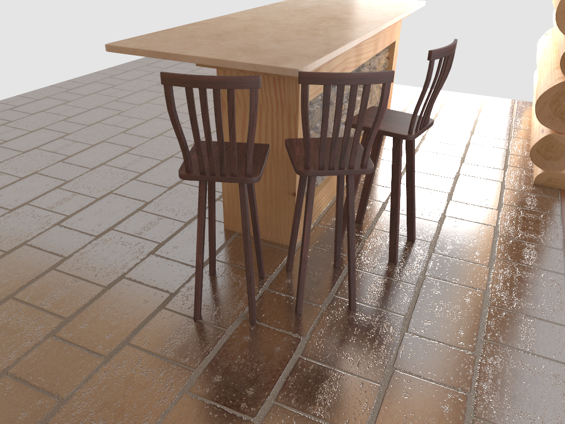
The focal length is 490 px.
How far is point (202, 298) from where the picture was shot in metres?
2.78

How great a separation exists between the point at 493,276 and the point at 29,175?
3.68 m

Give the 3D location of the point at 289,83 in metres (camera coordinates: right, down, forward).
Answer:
(0.04, -0.72, 2.74)

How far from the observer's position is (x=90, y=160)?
174 inches

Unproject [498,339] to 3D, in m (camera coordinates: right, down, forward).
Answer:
(1.12, 0.66, 2.54)

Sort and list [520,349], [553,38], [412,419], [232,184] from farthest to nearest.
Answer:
[553,38], [232,184], [520,349], [412,419]

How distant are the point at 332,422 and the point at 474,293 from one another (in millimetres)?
1269

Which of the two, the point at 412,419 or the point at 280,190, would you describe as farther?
the point at 280,190

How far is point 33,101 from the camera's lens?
5.88 m

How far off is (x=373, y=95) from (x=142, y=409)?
11.1 feet

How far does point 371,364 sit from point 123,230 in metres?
1.94

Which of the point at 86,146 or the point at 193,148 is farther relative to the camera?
the point at 86,146

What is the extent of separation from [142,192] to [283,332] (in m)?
1.91

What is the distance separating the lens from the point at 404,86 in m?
6.80

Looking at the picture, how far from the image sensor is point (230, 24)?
3.42m

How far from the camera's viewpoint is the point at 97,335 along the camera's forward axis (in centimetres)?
252

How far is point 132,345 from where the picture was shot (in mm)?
2460

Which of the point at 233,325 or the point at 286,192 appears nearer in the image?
the point at 233,325

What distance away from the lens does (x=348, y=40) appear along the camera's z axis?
298 cm

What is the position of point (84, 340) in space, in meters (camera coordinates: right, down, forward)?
(-1.00, 0.65, 2.48)

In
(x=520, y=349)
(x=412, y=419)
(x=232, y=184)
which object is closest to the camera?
(x=412, y=419)

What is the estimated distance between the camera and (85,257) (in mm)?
3111

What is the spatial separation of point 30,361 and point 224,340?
3.05 feet
